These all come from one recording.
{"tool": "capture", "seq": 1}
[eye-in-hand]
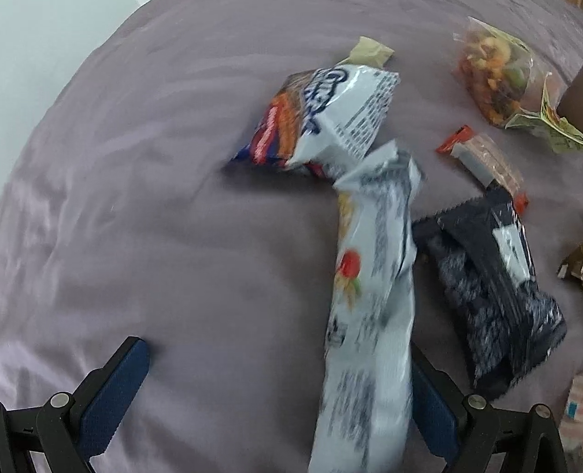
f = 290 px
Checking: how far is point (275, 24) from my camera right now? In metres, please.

Approx. 0.234 metres.

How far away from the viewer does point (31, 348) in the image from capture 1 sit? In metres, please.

Approx. 0.105 metres.

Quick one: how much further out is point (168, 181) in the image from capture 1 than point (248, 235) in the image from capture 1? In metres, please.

Approx. 0.021 metres.

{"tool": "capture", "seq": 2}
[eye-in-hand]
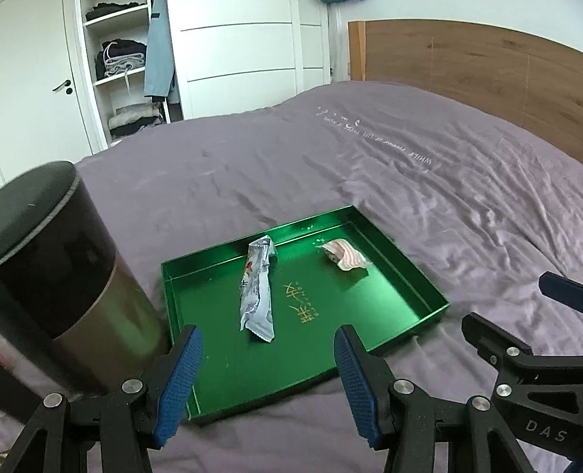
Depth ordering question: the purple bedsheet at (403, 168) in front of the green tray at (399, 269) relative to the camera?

No.

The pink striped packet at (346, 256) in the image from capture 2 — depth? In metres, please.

Approx. 0.364 metres.

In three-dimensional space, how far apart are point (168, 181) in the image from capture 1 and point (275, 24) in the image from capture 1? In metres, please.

Approx. 0.216 metres.

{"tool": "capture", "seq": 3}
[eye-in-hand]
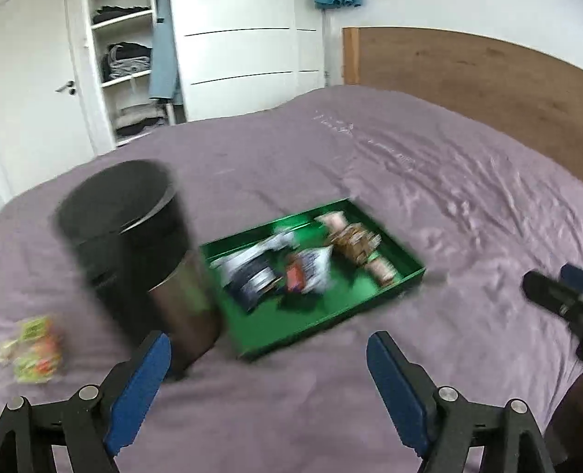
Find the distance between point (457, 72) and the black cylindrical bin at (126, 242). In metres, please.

Approx. 1.307 metres.

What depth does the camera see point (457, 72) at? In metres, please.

Approx. 0.907 metres.

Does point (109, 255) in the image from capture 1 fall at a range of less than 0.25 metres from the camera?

Yes.

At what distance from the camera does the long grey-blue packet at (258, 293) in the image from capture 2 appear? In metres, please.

Approx. 0.305 metres.

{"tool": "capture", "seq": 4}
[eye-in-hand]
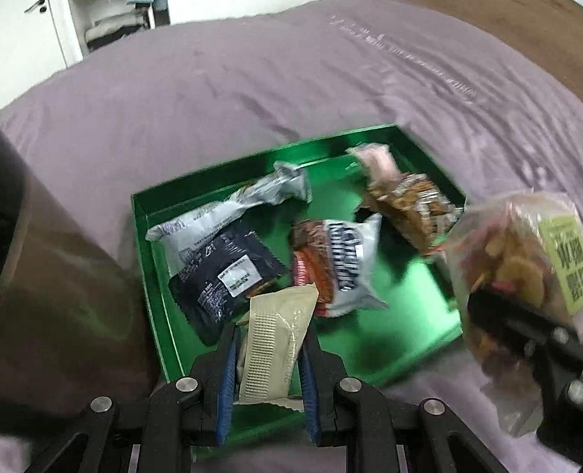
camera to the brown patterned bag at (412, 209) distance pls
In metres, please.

Approx. 0.214 metres.

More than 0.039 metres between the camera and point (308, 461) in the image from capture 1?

Yes.

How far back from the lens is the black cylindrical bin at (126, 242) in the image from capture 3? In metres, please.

Approx. 0.191 metres.

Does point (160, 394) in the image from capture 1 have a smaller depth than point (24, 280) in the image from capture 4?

No.

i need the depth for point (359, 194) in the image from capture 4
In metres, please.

Approx. 0.269 metres.

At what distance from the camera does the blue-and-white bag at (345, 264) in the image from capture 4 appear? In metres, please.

Approx. 0.181 metres.

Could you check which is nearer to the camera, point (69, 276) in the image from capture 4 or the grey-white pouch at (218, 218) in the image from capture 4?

Point (69, 276) in the image from capture 4.

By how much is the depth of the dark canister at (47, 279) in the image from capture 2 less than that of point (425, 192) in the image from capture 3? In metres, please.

0.487 metres.

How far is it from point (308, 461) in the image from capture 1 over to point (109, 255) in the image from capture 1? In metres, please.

Approx. 0.135 metres.

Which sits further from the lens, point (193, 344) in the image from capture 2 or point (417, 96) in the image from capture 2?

Point (417, 96) in the image from capture 2.

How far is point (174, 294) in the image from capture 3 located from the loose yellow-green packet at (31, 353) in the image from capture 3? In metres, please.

Approx. 0.248 metres.

